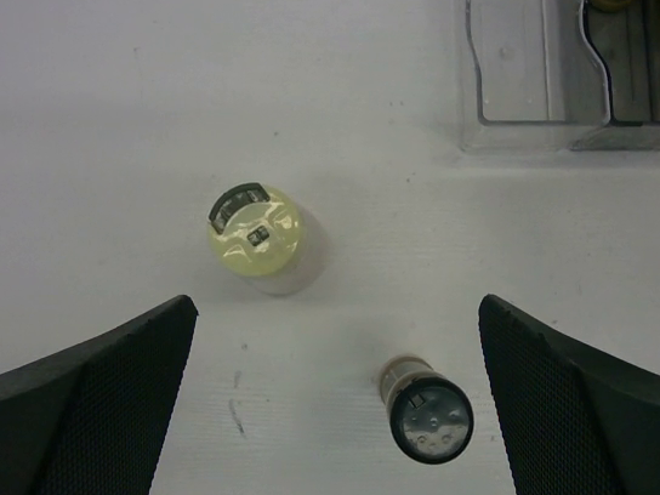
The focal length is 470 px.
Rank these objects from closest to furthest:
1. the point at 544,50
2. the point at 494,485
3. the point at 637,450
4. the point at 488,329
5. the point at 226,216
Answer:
the point at 637,450
the point at 488,329
the point at 226,216
the point at 494,485
the point at 544,50

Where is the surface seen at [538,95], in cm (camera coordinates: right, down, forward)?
(15.6, -11.4, 34.4)

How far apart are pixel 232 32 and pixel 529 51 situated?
0.224 meters

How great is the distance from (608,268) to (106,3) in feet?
1.381

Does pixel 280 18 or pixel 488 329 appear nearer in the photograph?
pixel 488 329

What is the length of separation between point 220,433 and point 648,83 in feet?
1.325

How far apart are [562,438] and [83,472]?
9.3 centimetres

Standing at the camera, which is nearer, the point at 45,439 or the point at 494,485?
the point at 45,439

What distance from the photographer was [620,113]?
13.35 inches

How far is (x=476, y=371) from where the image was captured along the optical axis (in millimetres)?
325

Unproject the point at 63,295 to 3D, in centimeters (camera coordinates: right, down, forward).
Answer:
(-18.7, 3.4, 34.0)

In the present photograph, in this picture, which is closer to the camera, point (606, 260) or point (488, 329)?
point (488, 329)

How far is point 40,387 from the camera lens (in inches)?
3.23

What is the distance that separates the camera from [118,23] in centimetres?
36.1

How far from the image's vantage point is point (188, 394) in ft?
1.081

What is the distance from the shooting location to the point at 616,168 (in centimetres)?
33.6

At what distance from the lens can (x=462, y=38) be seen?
13.82 inches

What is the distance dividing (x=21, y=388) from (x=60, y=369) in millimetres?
10

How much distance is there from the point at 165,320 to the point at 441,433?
0.150 metres

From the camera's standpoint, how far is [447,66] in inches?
13.73

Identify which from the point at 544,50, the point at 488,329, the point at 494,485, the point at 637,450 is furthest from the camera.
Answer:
the point at 544,50

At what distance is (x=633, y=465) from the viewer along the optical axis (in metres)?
0.068

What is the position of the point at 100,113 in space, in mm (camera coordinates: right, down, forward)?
(-168, -98, 354)
